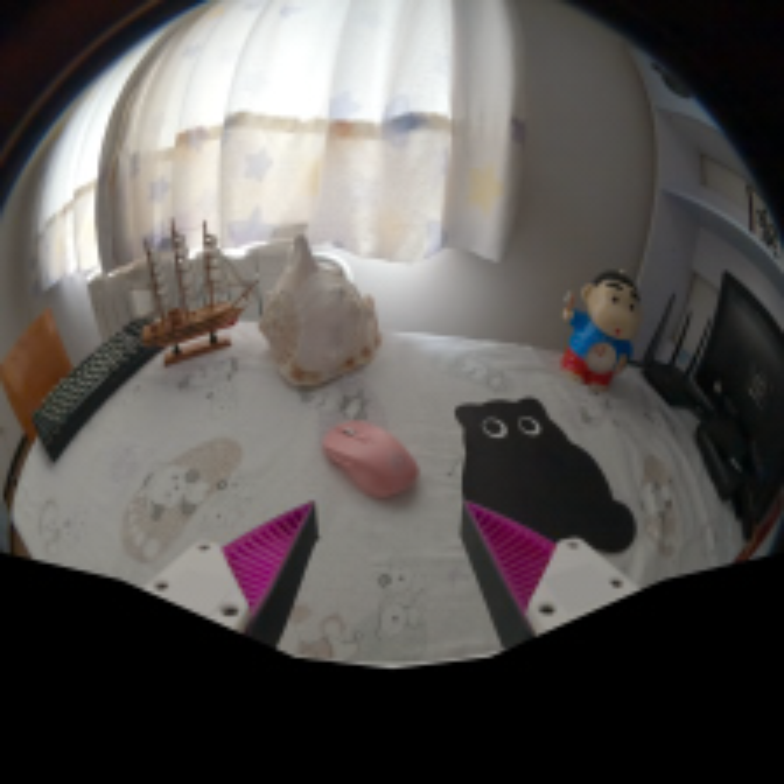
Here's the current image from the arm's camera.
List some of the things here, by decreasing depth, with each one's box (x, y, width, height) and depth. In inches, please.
cartoon boy figurine: [560, 270, 80, 122]; 18.0 in
wooden model ship: [140, 220, 116, 144]; 16.1 in
large seashell: [259, 234, 123, 151]; 15.4 in
black cat-shaped mouse pad: [455, 399, 182, 154]; 13.7 in
pink computer mouse: [322, 420, 98, 77]; 11.7 in

